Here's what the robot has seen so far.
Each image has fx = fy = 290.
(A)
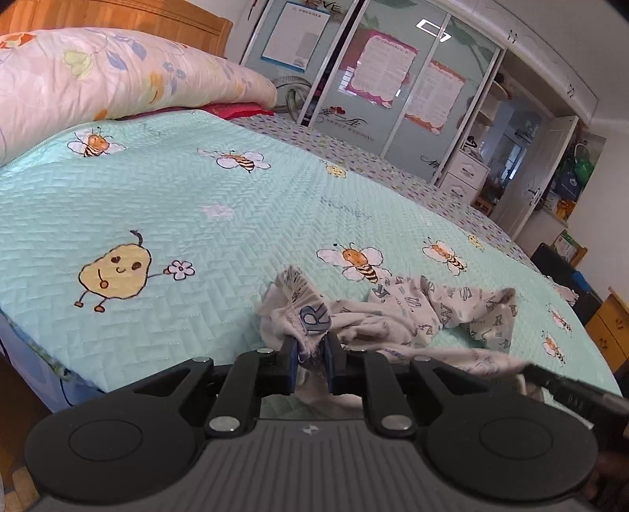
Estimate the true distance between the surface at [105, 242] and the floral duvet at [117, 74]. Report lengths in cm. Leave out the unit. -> 42.6
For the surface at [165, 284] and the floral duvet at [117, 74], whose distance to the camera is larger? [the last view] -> floral duvet at [117, 74]
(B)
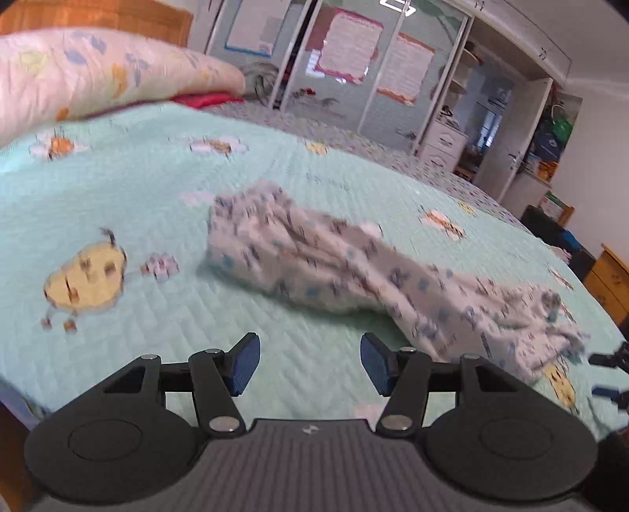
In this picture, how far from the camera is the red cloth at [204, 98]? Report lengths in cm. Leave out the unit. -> 106.7
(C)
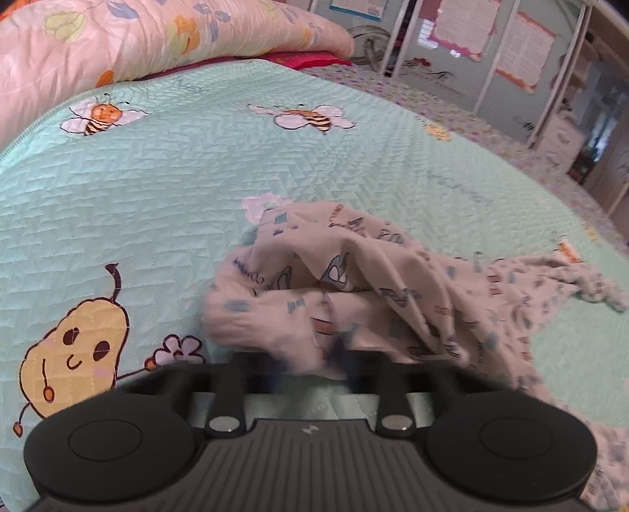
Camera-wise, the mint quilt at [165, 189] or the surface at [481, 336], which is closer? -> surface at [481, 336]
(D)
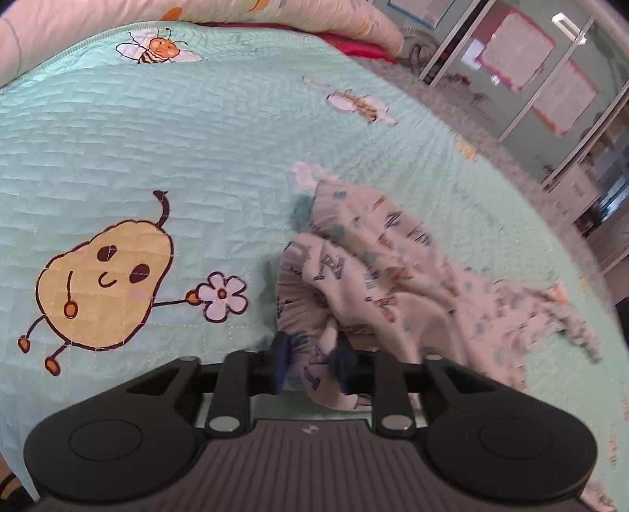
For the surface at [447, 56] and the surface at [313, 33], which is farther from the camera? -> surface at [447, 56]
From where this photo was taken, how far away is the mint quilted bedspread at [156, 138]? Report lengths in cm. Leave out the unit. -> 21.4
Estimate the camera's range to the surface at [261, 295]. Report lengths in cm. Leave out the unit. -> 17.6
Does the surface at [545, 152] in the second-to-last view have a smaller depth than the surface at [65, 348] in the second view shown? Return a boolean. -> false
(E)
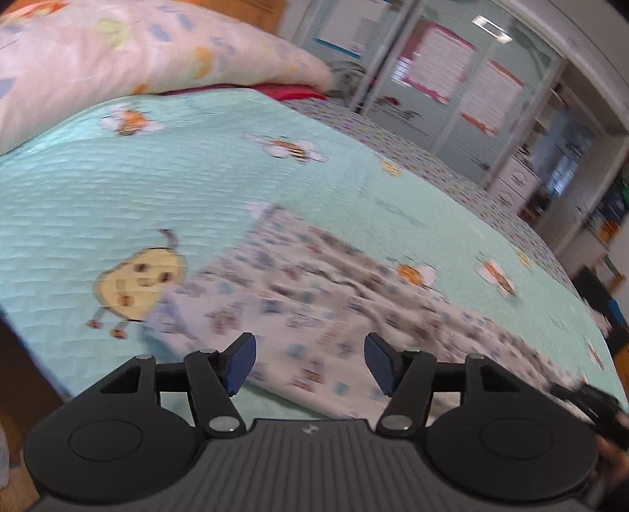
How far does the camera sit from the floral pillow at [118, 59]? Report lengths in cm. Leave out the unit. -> 31.6
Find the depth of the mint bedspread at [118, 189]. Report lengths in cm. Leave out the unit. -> 29.4
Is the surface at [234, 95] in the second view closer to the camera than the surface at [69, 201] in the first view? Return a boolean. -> false
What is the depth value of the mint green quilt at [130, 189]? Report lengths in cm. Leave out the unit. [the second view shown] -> 33.8
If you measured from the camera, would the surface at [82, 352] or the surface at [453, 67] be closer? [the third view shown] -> surface at [82, 352]
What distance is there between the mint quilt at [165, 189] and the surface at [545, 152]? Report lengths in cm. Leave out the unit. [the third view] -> 265.6
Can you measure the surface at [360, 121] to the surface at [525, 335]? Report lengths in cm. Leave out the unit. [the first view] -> 225.6
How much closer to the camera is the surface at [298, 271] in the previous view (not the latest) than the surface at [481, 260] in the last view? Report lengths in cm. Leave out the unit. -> 45.5
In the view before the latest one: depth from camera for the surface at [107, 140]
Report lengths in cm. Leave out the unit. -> 18.7
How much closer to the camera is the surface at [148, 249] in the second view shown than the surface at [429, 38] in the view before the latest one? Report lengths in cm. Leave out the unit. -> 132.4
